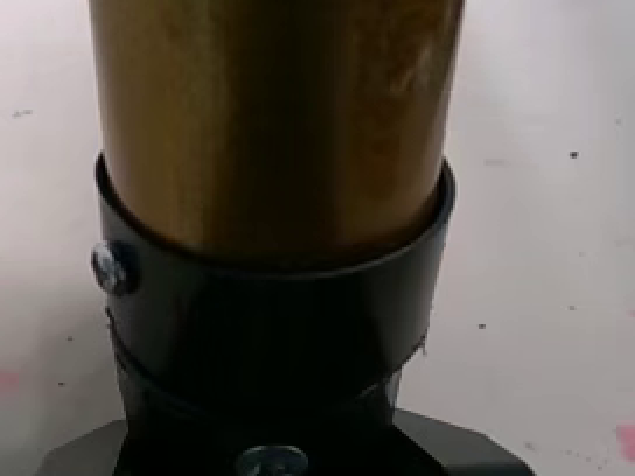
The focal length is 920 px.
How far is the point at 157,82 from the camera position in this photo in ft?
0.21

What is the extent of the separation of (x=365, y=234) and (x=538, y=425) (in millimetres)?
53

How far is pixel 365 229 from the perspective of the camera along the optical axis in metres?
0.07

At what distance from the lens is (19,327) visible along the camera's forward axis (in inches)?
4.50

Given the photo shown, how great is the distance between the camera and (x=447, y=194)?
0.08m

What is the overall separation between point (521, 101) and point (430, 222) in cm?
10.0

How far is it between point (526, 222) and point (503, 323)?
0.02 metres

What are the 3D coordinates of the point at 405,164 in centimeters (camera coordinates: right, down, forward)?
(0.6, -0.5, 6.9)

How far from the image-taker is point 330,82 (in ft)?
0.21

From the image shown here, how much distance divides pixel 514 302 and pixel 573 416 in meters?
0.02

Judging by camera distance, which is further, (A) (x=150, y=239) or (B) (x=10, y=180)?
(B) (x=10, y=180)

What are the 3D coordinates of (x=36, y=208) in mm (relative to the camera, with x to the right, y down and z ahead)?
(-41, -4, 132)

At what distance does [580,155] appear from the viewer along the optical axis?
0.16 m

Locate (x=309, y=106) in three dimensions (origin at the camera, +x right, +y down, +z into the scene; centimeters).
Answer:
(-0.1, -0.9, 6.3)

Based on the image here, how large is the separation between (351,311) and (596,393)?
0.184ft

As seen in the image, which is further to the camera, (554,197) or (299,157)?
(554,197)

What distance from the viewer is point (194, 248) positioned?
0.225 feet

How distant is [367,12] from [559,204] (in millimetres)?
92

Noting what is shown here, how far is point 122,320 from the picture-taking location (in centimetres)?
7.7

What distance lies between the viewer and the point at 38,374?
10.9cm
